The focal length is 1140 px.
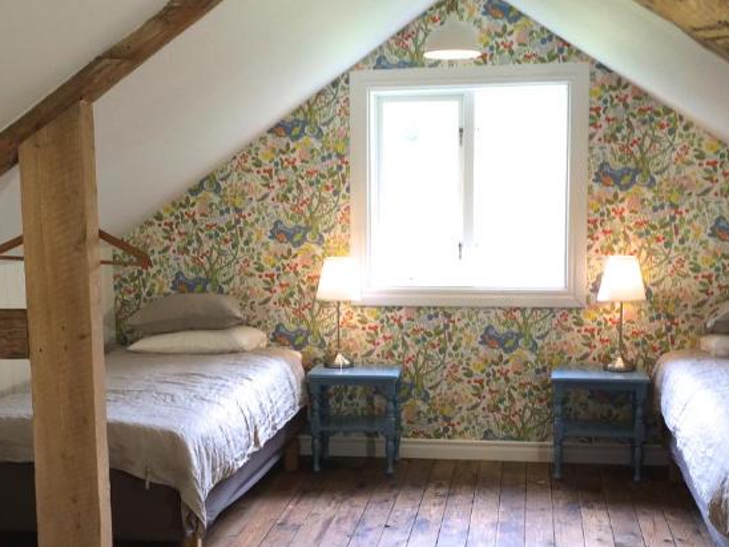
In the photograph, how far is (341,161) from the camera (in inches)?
232

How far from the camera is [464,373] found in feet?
19.3

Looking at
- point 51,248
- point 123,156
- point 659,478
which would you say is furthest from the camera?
point 659,478

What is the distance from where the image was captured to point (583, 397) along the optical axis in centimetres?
582

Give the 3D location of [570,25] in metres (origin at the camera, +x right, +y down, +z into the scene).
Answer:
(0.89, -1.07, 5.07)

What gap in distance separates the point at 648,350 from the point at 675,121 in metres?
1.12

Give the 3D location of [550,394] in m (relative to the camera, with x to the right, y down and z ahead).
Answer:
(0.95, 0.62, 5.82)

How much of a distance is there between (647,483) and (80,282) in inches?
127

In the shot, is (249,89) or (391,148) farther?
(391,148)

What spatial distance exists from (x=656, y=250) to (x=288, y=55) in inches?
84.2

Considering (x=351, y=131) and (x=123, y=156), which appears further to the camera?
(x=351, y=131)

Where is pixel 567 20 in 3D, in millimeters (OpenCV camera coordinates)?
(864, -1073, 4975)

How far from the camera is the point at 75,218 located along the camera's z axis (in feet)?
10.4

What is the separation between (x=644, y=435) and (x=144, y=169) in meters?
2.69

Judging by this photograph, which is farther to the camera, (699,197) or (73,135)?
(699,197)

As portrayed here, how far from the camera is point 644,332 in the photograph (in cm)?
571

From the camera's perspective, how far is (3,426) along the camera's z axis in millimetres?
3935

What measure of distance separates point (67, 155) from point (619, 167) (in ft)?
10.7

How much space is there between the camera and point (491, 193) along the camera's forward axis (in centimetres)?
595

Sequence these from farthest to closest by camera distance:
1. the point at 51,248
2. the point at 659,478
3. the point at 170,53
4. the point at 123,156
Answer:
the point at 659,478, the point at 123,156, the point at 170,53, the point at 51,248

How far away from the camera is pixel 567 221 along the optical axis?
18.9ft

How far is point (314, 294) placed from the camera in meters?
5.97

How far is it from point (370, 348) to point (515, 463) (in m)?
0.96
